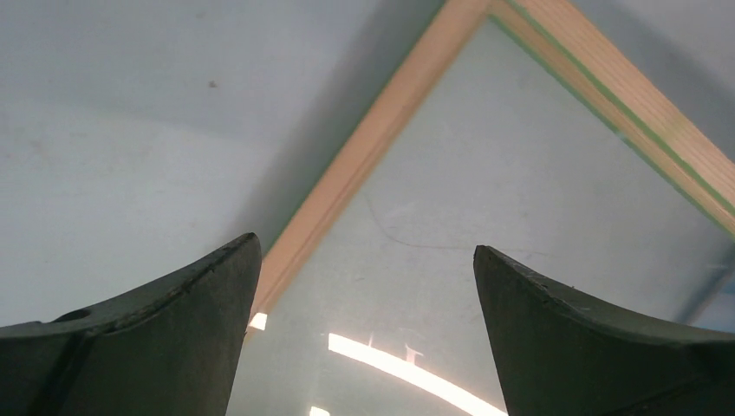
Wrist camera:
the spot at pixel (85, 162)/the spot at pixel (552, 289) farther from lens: The spot at pixel (85, 162).
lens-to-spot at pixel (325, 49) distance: 6.6 inches.
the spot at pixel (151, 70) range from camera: 5.9 inches.
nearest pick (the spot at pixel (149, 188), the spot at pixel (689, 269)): The spot at pixel (149, 188).
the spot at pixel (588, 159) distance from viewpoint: 9.6 inches.
